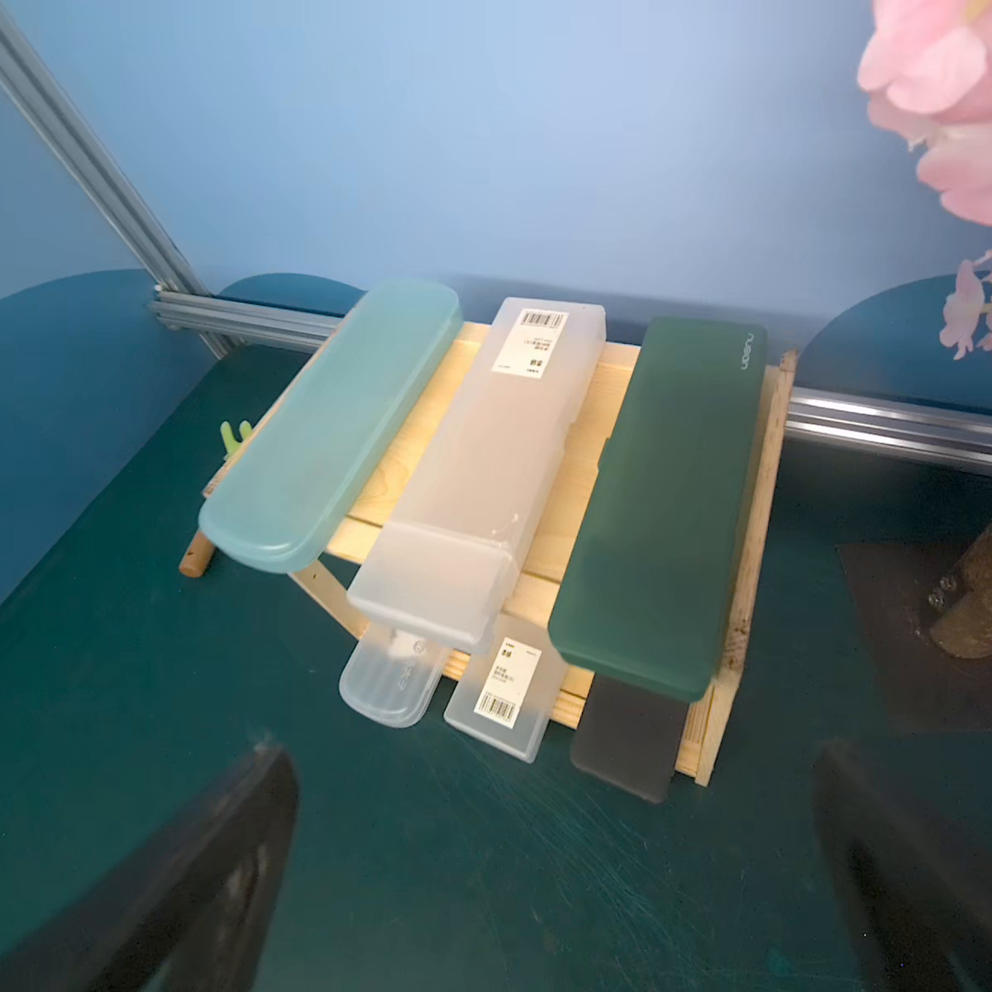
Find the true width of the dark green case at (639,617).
7.5 cm.
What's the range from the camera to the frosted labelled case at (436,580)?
26.8 cm.
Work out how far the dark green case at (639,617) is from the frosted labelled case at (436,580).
9.7 cm.
